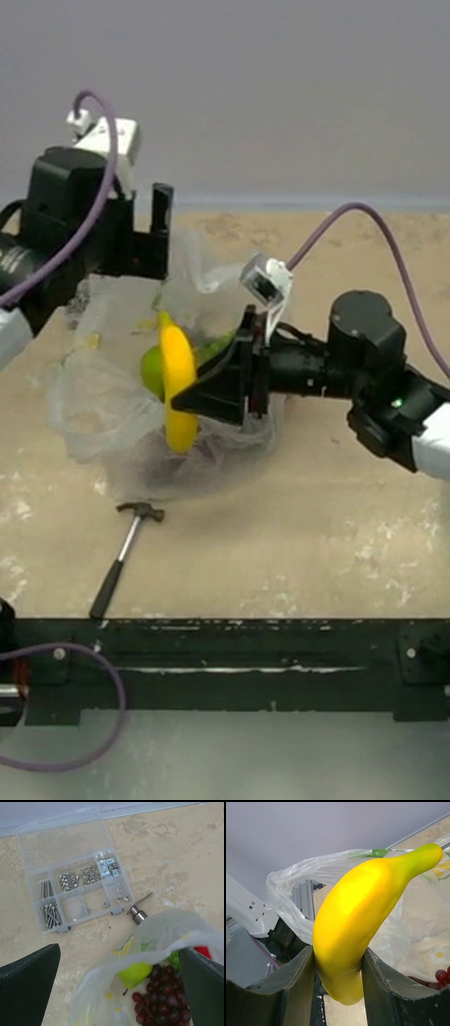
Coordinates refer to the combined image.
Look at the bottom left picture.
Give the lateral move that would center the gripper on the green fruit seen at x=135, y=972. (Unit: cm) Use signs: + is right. 2
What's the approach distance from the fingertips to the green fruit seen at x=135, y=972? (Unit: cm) 8
